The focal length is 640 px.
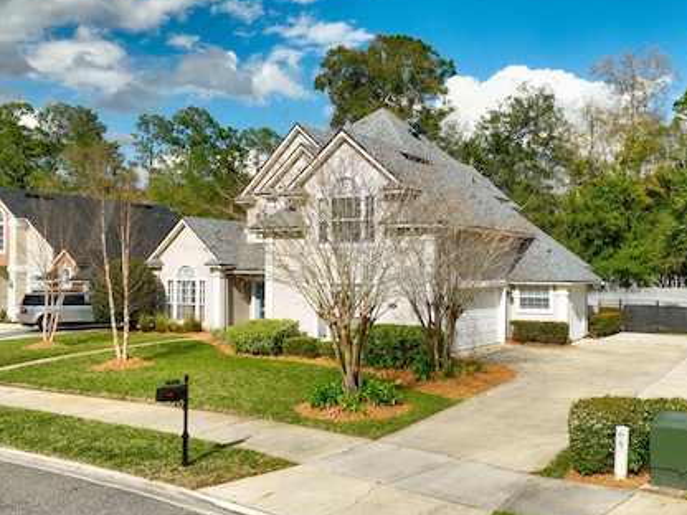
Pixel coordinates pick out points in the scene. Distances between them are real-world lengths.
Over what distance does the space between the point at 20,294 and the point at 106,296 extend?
957 centimetres

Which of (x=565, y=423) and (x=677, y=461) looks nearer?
(x=677, y=461)

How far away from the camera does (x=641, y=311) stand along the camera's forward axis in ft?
103

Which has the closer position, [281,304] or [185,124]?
[281,304]

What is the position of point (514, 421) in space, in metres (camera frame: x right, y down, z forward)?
(3.67, 3.53, 13.34)

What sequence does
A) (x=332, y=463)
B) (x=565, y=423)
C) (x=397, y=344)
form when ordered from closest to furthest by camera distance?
(x=332, y=463)
(x=565, y=423)
(x=397, y=344)

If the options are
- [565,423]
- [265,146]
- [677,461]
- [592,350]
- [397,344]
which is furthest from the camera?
[265,146]

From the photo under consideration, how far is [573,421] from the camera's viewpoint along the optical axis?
974cm

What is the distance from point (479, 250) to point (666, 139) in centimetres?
3453

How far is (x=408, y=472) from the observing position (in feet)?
33.1

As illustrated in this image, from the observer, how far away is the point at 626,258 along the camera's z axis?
33.7m

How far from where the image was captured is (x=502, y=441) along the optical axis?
11829 millimetres

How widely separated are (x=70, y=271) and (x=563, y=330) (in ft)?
79.7

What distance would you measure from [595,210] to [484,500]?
29.7 meters

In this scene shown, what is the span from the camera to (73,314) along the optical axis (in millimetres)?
32309

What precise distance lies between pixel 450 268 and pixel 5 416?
11.0 metres

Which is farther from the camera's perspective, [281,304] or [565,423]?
[281,304]

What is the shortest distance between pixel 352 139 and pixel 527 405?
10.4 meters

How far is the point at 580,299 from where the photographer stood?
27.9 m

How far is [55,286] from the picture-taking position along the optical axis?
2847cm

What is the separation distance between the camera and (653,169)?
45.3m

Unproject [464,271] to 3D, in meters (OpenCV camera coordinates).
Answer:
(3.37, 0.39, 17.33)

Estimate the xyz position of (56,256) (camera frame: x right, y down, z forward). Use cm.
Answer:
(-1387, -3, 3220)
